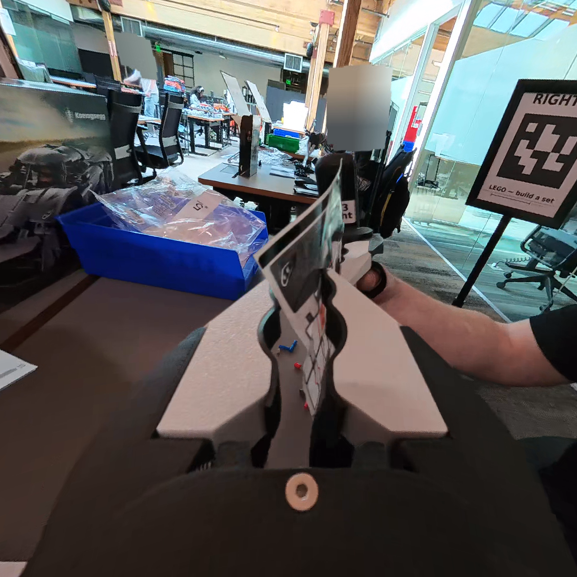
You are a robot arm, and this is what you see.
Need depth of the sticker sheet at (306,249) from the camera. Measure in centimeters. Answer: I'd estimate 11.7 centimeters.
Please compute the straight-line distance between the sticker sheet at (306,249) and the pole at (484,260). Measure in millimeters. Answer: I get 981 millimeters.
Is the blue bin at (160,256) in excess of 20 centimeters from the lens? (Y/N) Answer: Y.
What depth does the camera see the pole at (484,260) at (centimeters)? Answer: Close to 86.2 centimeters.
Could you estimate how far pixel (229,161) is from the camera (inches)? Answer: Pixel (229,161) sits about 82.7 inches away.
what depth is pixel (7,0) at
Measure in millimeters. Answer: 5127 millimeters from the camera.
